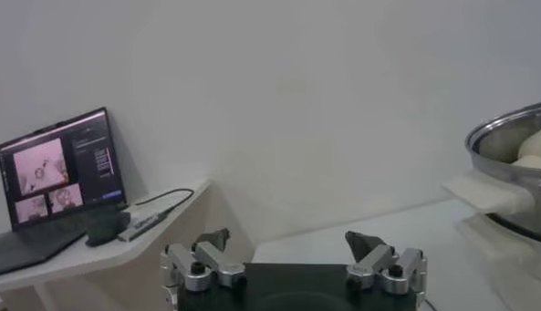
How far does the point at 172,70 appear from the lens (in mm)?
720

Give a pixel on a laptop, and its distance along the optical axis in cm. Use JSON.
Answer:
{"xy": [62, 165], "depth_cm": 77.9}

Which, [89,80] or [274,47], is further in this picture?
[89,80]

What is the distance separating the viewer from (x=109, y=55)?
2.423 ft

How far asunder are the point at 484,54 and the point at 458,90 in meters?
0.084

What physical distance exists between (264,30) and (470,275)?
60.3 centimetres

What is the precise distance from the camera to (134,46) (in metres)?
0.723

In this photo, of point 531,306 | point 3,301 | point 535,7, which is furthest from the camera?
point 3,301

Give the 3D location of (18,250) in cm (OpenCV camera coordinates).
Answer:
(-50.7, 19.1, 60.6)

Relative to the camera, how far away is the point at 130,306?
0.890 meters

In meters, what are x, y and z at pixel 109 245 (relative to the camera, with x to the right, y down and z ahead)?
(-0.259, 0.146, 0.483)

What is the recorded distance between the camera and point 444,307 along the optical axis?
41.3 cm

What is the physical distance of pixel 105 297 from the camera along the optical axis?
2.941 feet

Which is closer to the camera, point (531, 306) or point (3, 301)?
point (531, 306)

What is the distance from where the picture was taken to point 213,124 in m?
0.731

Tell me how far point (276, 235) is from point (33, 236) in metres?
0.560

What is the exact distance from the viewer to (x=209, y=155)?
750mm

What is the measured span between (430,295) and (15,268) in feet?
2.230
